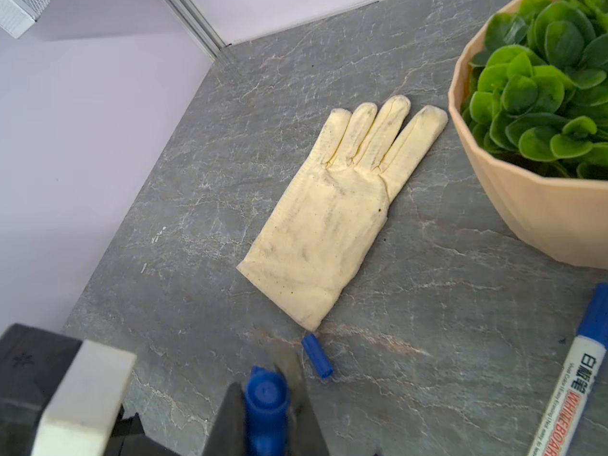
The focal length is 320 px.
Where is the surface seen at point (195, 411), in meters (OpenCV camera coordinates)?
(-0.118, 0.184, 0.340)

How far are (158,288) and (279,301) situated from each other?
229mm

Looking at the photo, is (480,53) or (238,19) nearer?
(480,53)

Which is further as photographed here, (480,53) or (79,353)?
(480,53)

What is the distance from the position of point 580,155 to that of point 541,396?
13.9 cm

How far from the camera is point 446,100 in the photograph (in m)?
0.345

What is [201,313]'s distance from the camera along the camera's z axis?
1.301 feet

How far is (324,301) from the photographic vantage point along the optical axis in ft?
1.004

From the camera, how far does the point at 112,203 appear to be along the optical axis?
0.623 metres

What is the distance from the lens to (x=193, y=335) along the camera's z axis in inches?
15.19

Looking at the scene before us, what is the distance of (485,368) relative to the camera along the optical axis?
0.785 ft

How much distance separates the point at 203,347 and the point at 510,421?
0.286 metres

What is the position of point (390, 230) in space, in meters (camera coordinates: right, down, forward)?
(0.078, 0.002, 0.317)

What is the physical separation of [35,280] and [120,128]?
0.319 metres

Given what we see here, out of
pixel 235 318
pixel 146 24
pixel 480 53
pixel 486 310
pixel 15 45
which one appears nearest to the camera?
pixel 480 53

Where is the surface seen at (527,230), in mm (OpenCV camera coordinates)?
(133, 1, 216)

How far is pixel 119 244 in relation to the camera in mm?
584

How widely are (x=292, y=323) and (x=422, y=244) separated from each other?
0.139m

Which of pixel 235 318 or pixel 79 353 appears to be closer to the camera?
pixel 79 353

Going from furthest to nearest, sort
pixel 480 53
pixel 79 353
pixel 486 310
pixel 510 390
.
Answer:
pixel 486 310
pixel 510 390
pixel 480 53
pixel 79 353

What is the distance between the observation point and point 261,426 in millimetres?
78

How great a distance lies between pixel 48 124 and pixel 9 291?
29.4 cm

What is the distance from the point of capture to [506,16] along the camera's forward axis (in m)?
0.199
